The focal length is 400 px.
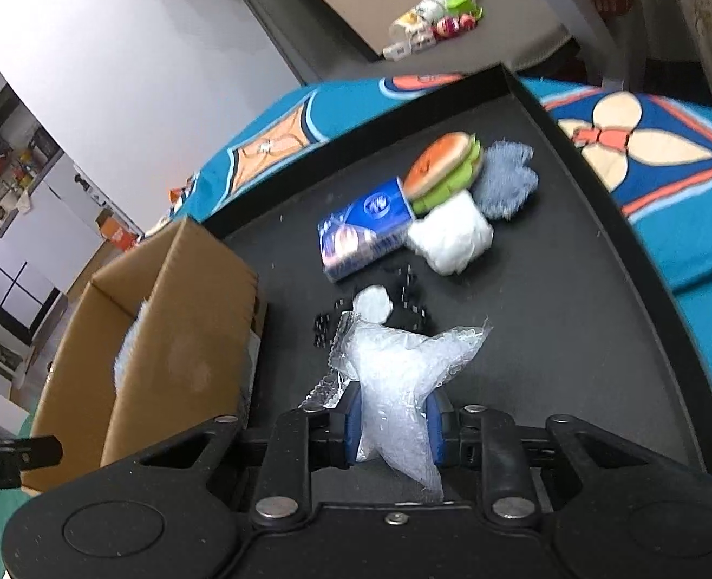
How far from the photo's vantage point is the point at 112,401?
0.926ft

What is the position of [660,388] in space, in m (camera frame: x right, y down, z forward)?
(0.127, 0.042, 0.131)

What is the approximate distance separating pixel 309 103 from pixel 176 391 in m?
0.46

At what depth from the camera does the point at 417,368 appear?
12.4cm

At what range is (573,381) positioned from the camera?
0.512ft

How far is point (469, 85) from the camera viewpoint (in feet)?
0.95

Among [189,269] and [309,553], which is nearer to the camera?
[309,553]

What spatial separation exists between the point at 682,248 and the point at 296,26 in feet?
2.29

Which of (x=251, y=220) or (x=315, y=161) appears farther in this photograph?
(x=251, y=220)

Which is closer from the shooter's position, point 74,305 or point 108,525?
point 108,525

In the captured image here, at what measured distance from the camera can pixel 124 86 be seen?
1.13 meters

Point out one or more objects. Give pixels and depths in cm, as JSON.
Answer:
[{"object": "burger plush", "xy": [442, 169], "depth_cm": 22.0}, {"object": "grey-blue fluffy cloth", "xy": [510, 180], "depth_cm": 21.7}, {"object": "black tray", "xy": [575, 288], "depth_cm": 17.9}, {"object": "blue tissue pack", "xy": [366, 229], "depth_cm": 25.3}]

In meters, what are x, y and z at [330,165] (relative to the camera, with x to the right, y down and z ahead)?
(-0.024, -0.110, 0.348)

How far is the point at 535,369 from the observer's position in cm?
16.9

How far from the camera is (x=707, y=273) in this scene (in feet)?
0.46

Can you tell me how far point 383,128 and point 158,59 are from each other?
1318 millimetres

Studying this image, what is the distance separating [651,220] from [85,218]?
8.899 feet

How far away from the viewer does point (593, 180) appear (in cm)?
17.6
